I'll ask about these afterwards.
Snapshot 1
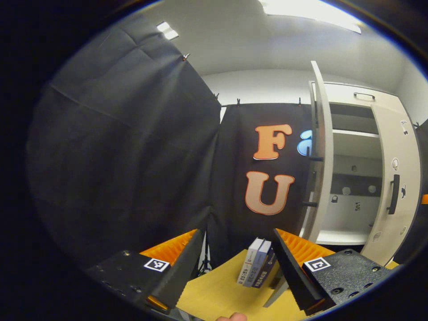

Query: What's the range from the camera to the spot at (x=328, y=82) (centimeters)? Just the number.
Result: 42.8
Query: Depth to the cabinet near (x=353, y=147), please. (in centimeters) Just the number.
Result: 42.0
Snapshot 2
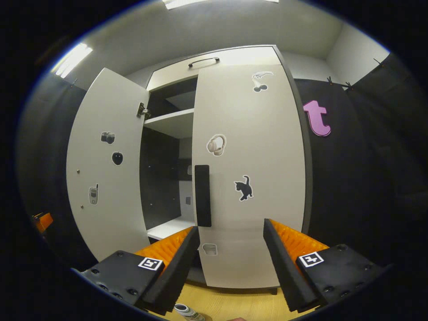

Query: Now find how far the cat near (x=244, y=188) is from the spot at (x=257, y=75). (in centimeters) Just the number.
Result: 32.3
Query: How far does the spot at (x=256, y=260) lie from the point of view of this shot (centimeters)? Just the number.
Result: 24.9
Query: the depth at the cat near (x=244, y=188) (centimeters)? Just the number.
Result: 27.9
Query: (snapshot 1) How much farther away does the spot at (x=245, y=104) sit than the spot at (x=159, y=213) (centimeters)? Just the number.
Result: 56.1
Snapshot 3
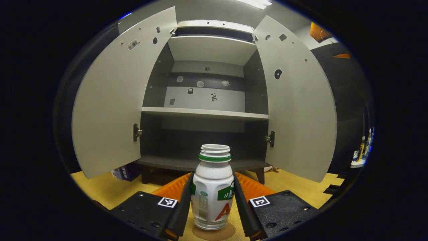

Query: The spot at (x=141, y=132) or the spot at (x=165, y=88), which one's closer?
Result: spot at (x=141, y=132)
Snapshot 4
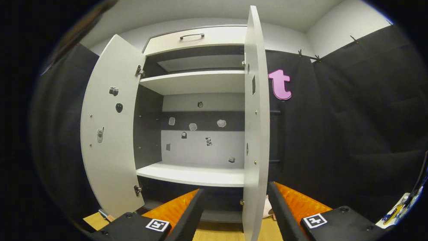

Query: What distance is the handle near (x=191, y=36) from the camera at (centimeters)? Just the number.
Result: 51.6
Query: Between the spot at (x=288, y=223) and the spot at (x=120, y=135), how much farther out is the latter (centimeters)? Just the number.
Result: 37.4
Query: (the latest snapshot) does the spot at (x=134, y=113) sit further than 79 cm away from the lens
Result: Nope.
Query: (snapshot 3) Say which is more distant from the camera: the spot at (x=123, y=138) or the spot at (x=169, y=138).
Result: spot at (x=169, y=138)
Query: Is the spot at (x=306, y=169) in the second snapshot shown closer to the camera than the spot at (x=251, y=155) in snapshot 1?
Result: Yep.
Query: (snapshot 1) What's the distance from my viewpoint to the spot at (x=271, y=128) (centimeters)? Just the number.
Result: 96.9
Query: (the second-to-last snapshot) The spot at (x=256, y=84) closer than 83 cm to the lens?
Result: Yep.
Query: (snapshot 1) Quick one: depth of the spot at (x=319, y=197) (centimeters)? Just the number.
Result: 17.6
